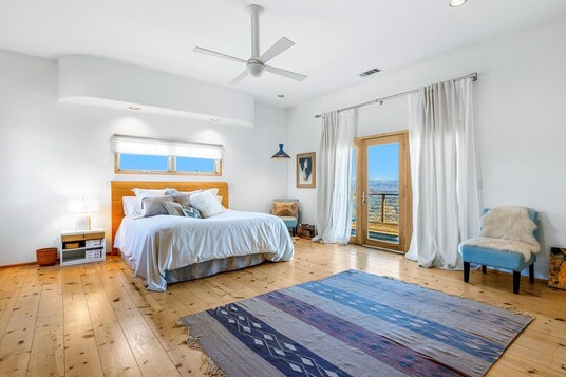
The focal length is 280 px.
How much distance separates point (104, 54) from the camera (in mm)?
4337

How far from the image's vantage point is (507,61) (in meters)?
3.44

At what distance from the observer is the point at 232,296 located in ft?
10.1

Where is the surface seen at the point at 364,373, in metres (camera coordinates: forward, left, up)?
(1.75, -0.52, -1.16)

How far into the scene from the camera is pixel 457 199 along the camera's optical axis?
148 inches

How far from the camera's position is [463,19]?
3138 millimetres

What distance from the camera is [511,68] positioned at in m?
3.40

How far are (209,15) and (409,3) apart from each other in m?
2.16

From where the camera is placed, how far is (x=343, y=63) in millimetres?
4420

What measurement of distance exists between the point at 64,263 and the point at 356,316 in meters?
4.26

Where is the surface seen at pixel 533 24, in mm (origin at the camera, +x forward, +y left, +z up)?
(3202, -3002, 1955)

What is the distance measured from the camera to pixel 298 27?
11.3ft

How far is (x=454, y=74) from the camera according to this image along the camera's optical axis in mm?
3922

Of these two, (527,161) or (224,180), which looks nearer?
(527,161)

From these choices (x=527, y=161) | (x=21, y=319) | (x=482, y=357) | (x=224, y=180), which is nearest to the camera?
(x=482, y=357)

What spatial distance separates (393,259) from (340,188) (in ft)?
5.67

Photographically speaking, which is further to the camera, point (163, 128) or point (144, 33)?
point (163, 128)

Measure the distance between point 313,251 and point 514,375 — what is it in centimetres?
345

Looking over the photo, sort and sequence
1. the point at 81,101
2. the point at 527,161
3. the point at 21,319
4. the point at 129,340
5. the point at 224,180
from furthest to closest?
the point at 224,180, the point at 81,101, the point at 527,161, the point at 21,319, the point at 129,340

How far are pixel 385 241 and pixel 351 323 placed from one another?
2931 mm

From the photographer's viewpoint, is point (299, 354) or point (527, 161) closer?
point (299, 354)

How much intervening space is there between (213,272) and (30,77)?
3.99 meters

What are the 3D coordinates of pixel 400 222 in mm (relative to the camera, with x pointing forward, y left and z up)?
(4677, -2004, -574)
